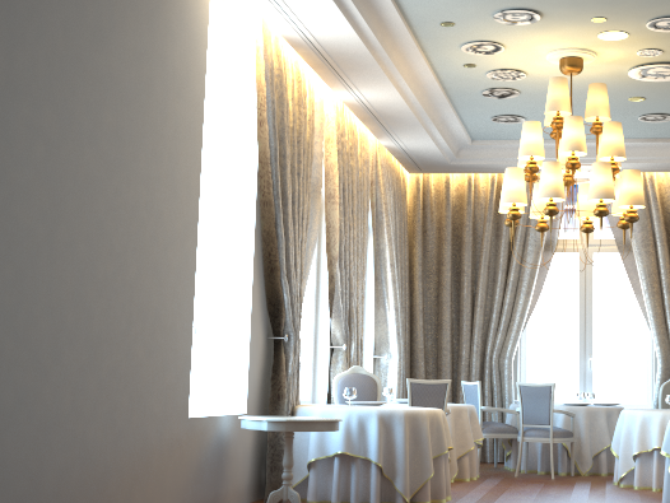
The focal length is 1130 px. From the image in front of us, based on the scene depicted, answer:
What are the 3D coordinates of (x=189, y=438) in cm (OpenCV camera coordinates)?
(-107, 138, 849)

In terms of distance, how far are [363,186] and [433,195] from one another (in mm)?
3082

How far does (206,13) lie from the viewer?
346 inches

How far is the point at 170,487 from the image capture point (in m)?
8.14

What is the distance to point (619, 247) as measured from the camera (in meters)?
15.5

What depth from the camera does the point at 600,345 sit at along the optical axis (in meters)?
22.0

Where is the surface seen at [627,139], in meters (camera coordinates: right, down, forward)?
(3.84, -1.47, 14.58)

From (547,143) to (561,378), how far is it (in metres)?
8.46

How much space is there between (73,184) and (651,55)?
6.41m

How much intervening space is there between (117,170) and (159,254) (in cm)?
87

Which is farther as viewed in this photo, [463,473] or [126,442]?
[463,473]

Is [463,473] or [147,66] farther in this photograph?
[463,473]

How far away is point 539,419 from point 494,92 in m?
3.86

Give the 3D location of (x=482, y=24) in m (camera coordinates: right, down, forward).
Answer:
(1.34, -2.07, 10.20)

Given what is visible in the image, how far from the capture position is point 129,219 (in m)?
7.43

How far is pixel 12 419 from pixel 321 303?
683 cm

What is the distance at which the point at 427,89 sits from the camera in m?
12.3

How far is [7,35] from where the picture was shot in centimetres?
595

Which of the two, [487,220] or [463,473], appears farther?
[487,220]

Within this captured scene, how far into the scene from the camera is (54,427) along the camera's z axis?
6480 millimetres

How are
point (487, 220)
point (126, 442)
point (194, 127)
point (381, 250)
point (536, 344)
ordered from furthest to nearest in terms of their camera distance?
1. point (536, 344)
2. point (487, 220)
3. point (381, 250)
4. point (194, 127)
5. point (126, 442)

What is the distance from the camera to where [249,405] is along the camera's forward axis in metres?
9.86

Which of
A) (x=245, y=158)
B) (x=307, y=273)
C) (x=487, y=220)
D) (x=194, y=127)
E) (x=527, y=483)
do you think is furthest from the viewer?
(x=487, y=220)
